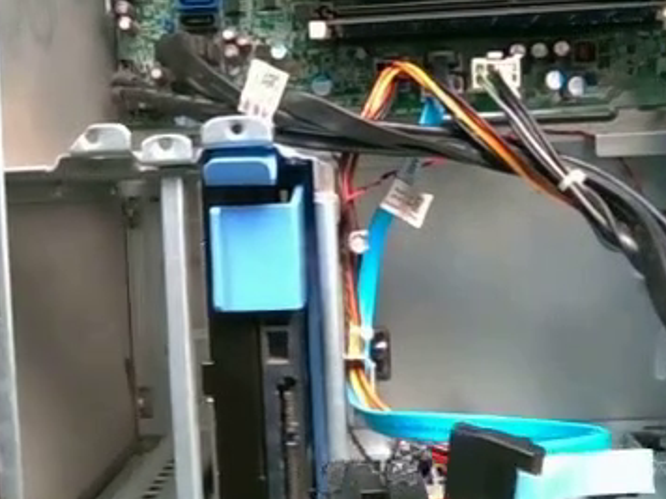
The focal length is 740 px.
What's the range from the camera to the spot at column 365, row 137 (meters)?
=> Around 0.253 m.
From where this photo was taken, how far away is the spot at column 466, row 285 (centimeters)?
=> Maybe 33.9 cm.
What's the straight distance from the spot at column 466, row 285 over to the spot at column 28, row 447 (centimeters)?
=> Approximately 19.5 cm.
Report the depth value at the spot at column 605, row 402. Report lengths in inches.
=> That's 13.4 in.
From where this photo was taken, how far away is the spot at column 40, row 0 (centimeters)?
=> That's 25.1 cm.
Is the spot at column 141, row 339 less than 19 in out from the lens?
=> yes
